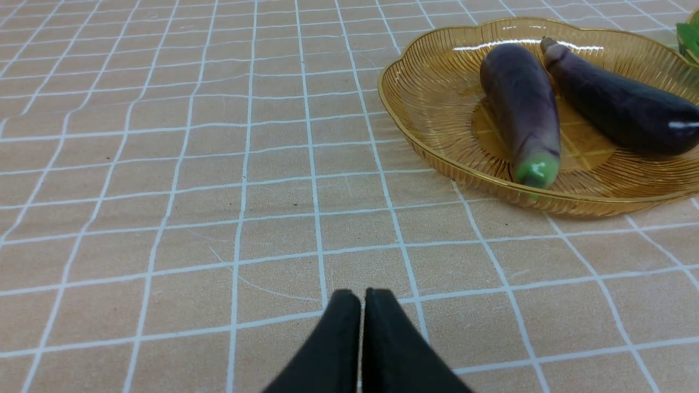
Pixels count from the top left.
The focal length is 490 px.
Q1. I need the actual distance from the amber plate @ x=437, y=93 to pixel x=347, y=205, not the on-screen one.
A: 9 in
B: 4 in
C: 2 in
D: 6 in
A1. D

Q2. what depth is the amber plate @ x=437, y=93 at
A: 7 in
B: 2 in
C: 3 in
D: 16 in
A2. D

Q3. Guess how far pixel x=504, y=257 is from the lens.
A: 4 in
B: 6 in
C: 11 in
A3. C

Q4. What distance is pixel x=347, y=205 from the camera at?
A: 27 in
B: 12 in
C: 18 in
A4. B

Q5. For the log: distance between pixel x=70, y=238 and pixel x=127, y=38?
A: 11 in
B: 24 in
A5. A

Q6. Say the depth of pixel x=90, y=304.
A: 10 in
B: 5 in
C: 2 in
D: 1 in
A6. A

